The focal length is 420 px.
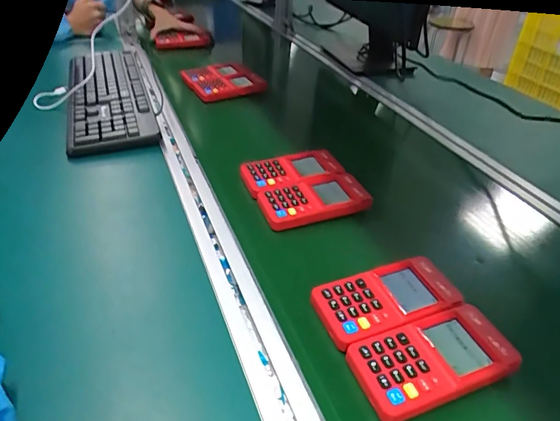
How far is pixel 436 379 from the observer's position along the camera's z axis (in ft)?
1.11

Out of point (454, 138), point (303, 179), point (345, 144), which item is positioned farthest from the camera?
point (345, 144)

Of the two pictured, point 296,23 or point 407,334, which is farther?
point 296,23

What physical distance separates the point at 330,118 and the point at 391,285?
865 millimetres

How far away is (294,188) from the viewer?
56.0cm

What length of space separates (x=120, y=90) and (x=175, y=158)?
26.0cm

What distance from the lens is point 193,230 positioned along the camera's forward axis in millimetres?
523

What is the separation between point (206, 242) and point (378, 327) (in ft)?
0.74

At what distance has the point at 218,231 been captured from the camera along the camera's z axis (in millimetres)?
517

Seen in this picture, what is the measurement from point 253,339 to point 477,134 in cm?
66.4

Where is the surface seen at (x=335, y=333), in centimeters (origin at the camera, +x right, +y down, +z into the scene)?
(5.0, 11.2, 38.4)

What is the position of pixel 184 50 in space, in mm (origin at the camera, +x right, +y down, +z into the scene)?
(-272, -453, 1199)

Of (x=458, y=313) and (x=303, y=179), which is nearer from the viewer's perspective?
(x=458, y=313)

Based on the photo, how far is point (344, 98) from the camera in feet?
3.62

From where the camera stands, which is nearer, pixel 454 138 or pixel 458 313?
pixel 458 313

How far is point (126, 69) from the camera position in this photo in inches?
35.76

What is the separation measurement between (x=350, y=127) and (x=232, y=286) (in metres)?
0.79

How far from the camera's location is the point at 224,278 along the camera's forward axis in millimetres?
456

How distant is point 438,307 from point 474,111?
1.541 ft

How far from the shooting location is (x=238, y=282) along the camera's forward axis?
45.4cm

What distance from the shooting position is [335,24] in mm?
1257

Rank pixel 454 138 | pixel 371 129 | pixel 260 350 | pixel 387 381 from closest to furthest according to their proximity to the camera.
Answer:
1. pixel 387 381
2. pixel 260 350
3. pixel 454 138
4. pixel 371 129

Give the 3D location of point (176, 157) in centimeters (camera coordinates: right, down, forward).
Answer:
(-16.2, -8.3, 66.1)
